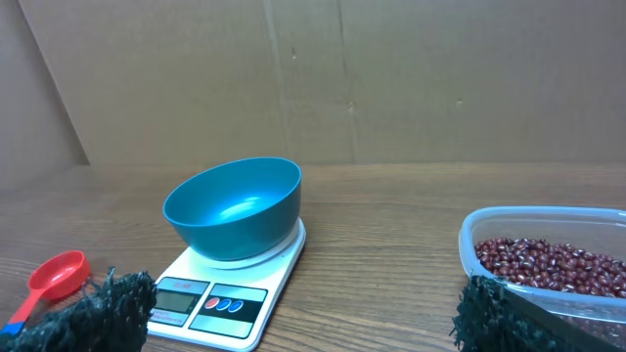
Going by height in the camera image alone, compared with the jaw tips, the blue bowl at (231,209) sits higher.
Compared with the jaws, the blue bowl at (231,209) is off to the left.
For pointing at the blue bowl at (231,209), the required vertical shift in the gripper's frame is down.
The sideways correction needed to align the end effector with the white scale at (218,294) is 10 centimeters left.
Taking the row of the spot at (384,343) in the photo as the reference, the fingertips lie above it.
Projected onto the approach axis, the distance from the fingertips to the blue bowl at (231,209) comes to 32 centimeters.
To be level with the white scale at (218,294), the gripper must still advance 18 centimeters.
